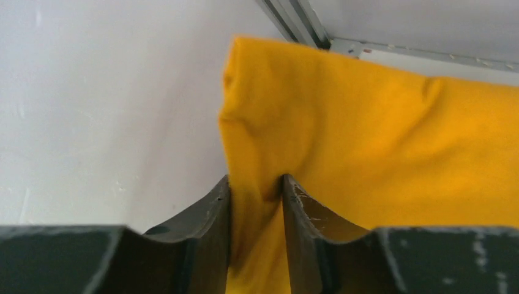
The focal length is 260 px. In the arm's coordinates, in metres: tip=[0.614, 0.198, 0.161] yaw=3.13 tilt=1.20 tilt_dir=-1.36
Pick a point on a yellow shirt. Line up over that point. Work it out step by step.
Yellow shirt: pixel (379, 140)
Where the gripper would land: (258, 180)
Offset right in the picture ~ 0.059 m
Offset up in the picture ~ 0.036 m
Picture right, in the arm's axes = (cos(yaw), sin(yaw)) = (cos(3.13), sin(3.13)) = (-1.000, 0.012)
Picture up, in the arm's axes = (-sin(yaw), cos(yaw)) = (-0.012, -1.000)
Move = offset right * picture right + offset up * picture up = 0.059 * (-1.000, 0.012) + 0.036 * (-0.012, -1.000) = (-0.059, -0.035) m
Goal = tip + move = (0.614, 0.198) + (-0.059, -0.035) = (0.555, 0.163) m
Length of the move = sqrt((-0.059)**2 + (-0.035)**2) = 0.069 m
Lined up already (within 0.02 m)? 0.069 >= 0.02, so no
